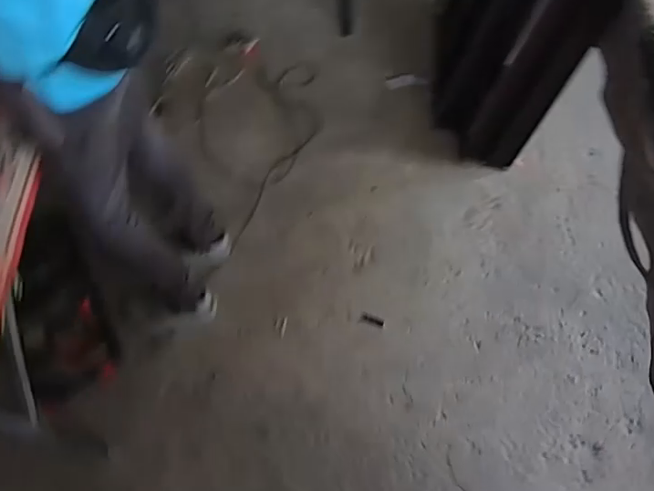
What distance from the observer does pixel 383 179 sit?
1681mm

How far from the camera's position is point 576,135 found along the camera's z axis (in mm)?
1678

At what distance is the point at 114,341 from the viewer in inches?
60.30

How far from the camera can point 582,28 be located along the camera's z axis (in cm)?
122.5

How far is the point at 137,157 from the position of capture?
1207 mm

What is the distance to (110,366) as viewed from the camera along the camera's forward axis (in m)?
1.523

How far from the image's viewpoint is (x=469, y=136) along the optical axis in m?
1.626

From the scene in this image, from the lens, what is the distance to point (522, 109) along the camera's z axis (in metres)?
1.443

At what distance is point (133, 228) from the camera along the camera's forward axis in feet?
4.257
